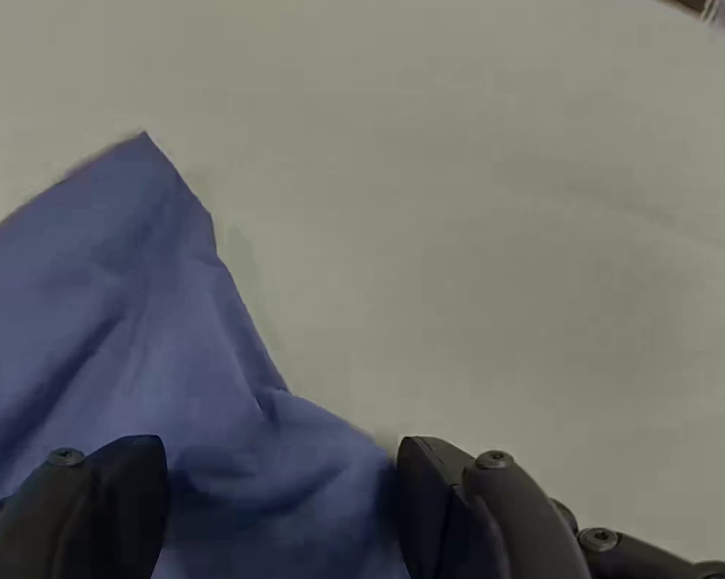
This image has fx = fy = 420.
Question: i need the depth for the point at <90, 135>
Use a full sentence.
Answer: The range from the camera to the point at <90, 135> is 195 mm.

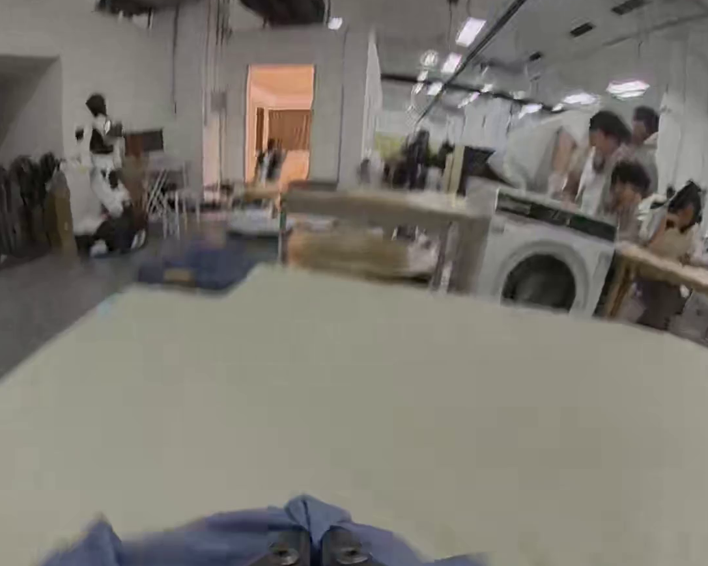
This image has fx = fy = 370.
Question: i need the depth for the point at <240, 404>
Use a full sentence.
Answer: The range from the camera to the point at <240, 404> is 456 mm.

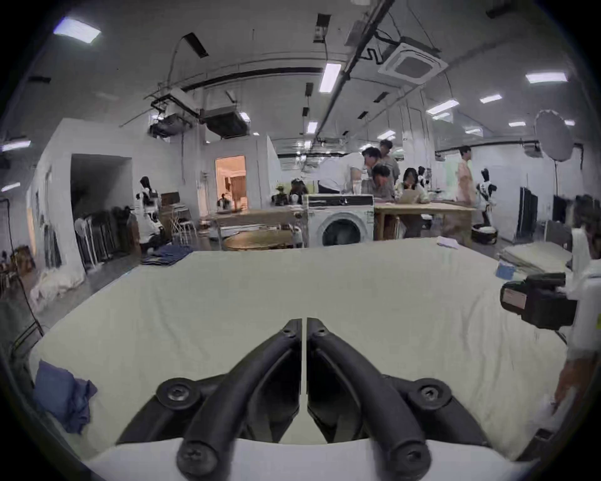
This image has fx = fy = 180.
Question: i need the depth for the point at <351, 105>
Use a full sentence.
Answer: The range from the camera to the point at <351, 105> is 6548 mm.

